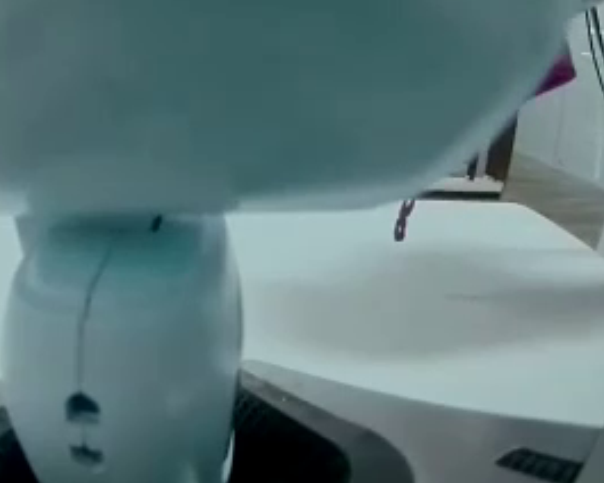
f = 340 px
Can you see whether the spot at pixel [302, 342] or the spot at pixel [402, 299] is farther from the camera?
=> The spot at pixel [402, 299] lies farther out.
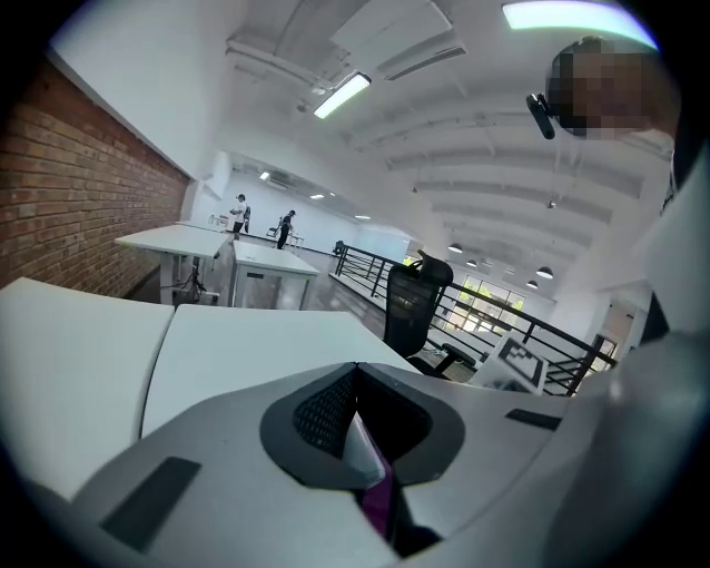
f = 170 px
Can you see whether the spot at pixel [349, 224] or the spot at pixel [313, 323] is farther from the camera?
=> The spot at pixel [349, 224] lies farther out.
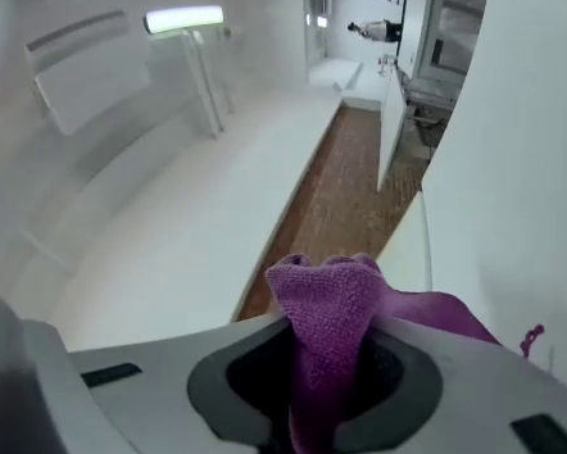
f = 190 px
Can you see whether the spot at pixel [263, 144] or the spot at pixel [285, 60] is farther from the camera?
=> The spot at pixel [285, 60] lies farther out.
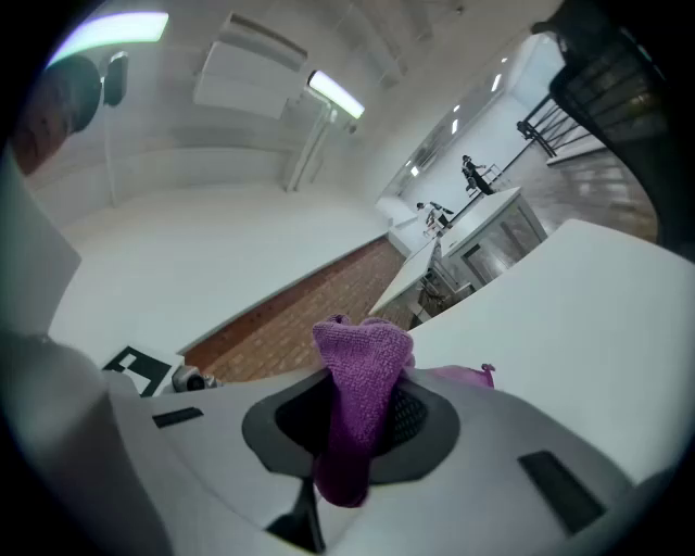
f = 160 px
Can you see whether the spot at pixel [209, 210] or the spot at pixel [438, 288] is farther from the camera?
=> The spot at pixel [438, 288] lies farther out.
